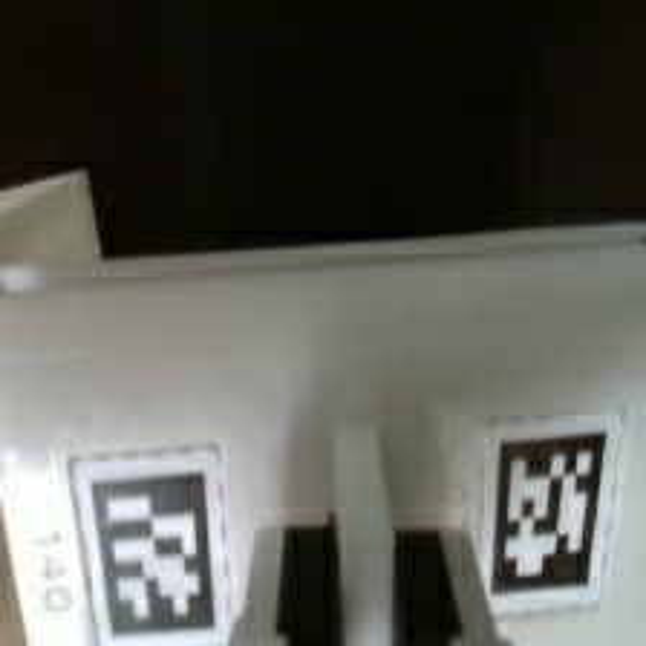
further back: the spot at [410, 82] or the spot at [289, 416] = The spot at [410, 82]
the spot at [399, 376] z distance from camera = 8.0 cm
measured depth of the spot at [586, 134] = 12.9 cm
closer to camera (the spot at [315, 111] vs the spot at [223, 439]) = The spot at [223, 439]
